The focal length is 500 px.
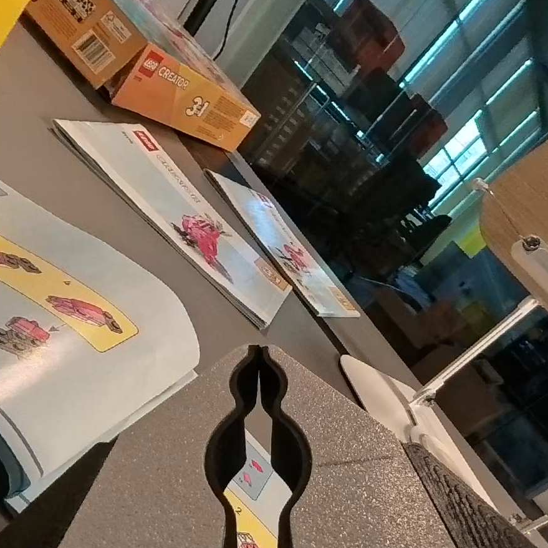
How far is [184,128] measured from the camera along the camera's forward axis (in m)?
0.597

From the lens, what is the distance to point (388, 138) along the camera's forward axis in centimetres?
502.1

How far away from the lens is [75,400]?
0.156m

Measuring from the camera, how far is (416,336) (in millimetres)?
2955

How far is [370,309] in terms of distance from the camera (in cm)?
317.2

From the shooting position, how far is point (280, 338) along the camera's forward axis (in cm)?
37.4
